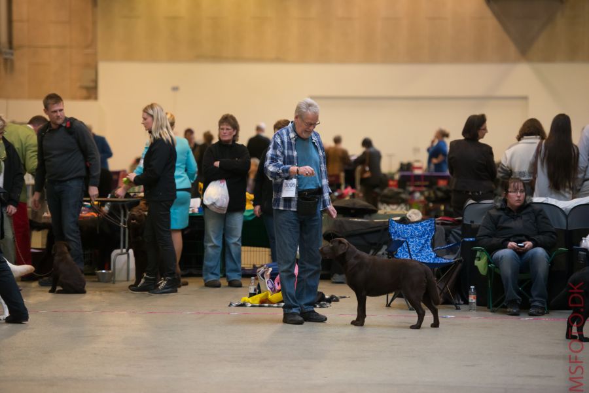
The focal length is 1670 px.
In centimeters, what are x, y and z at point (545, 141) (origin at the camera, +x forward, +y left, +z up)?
(1460, -219, 48)

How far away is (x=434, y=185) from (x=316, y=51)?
287 inches

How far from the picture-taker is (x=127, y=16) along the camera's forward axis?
35.8m

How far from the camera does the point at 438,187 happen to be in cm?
2608

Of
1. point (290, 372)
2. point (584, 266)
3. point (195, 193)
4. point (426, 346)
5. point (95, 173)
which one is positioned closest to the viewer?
point (290, 372)

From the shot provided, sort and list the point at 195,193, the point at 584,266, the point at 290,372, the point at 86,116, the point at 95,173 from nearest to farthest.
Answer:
the point at 290,372
the point at 584,266
the point at 95,173
the point at 195,193
the point at 86,116

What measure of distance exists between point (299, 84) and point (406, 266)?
24818 millimetres

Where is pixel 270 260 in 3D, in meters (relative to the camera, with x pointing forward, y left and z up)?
(18.23, 0.26, -0.70)

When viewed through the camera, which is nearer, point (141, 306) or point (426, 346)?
point (426, 346)

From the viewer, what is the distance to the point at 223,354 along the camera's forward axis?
9.48 meters

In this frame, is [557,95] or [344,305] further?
[557,95]

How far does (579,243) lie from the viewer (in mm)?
13240

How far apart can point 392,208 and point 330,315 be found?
15301mm

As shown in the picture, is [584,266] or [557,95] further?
[557,95]

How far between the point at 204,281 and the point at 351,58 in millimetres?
20417

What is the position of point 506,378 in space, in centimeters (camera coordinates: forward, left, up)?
(836, -106, -91)

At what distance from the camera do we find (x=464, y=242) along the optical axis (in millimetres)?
13853

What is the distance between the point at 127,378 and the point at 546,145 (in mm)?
7047

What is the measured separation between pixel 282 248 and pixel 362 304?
673mm

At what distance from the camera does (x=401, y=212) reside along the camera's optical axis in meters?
18.6

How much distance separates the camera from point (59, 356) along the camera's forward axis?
9353mm

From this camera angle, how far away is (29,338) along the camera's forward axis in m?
10.4

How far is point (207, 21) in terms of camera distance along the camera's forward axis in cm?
3600
